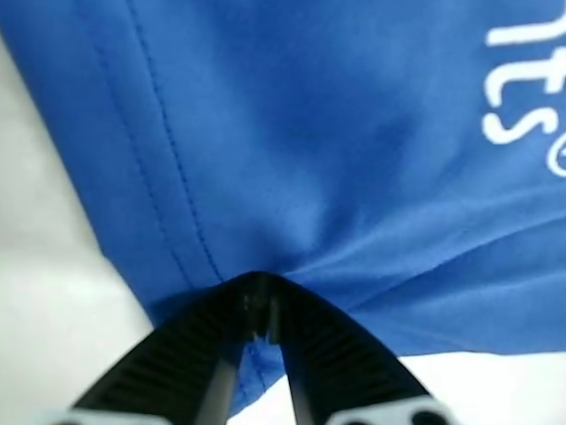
[INFO] the point at (x=340, y=333) depth (from camera): 10.0 centimeters
[INFO] the blue shirt seen at (x=348, y=155) depth (from camera): 11.3 centimeters
[INFO] the point at (x=321, y=243) depth (from camera): 12.4 centimeters
[INFO] the point at (x=293, y=242) depth (from camera): 12.2 centimeters
[INFO] the point at (x=396, y=133) depth (from camera): 11.1 centimeters
[INFO] the point at (x=393, y=145) depth (from camera): 11.3 centimeters
[INFO] the point at (x=410, y=148) depth value: 11.3 centimeters
